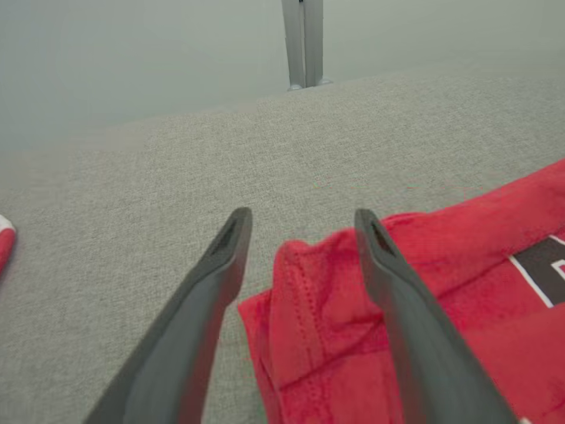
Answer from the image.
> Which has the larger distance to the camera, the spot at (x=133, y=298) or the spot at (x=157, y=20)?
the spot at (x=157, y=20)
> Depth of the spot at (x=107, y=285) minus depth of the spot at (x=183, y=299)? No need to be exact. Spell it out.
four inches
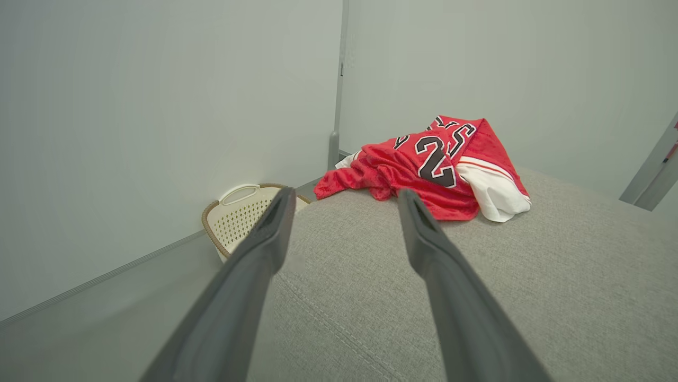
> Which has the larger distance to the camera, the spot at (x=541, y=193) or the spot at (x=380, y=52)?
the spot at (x=380, y=52)
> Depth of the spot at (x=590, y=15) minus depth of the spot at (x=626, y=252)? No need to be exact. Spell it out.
eleven inches
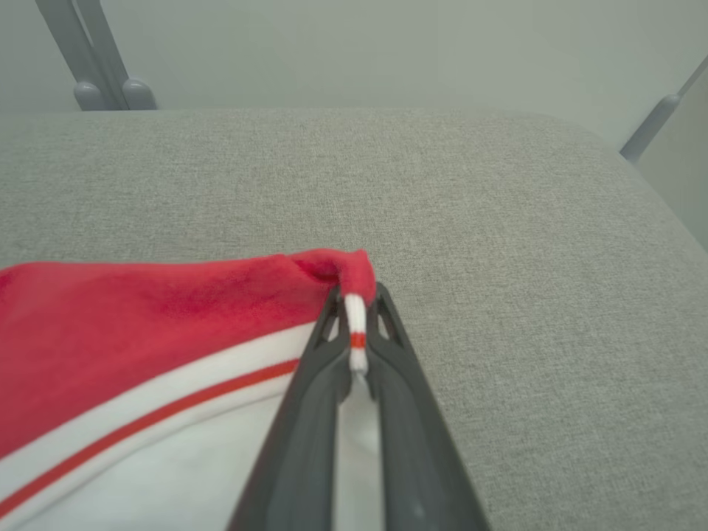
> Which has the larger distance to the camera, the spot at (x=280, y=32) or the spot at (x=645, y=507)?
the spot at (x=280, y=32)
